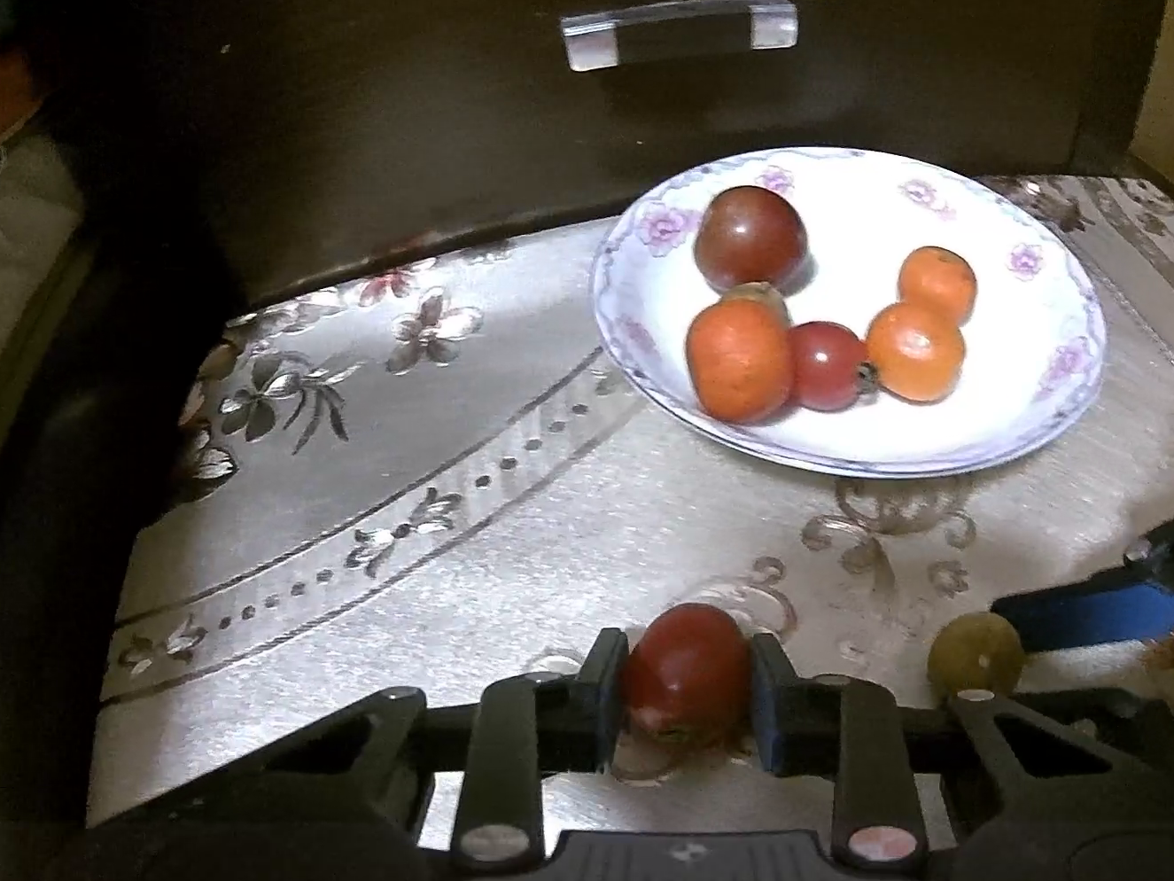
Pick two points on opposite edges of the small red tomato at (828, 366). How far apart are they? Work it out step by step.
True size ≈ 2.7 cm
Edge pixels: (826, 321), (831, 411)
Apparent size = √((831 - 826)² + (411 - 321)²) = 90 px
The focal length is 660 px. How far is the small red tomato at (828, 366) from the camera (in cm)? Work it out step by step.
Depth = focal length × true size / apparent size = 660 × 2.7 / 90 = 19.8 cm
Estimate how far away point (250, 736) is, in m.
0.155
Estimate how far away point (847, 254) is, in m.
0.254
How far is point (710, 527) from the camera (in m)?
0.193
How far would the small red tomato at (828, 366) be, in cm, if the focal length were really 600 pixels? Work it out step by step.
Depth = focal length × true size / apparent size = 600 × 2.7 / 90 = 18.0 cm
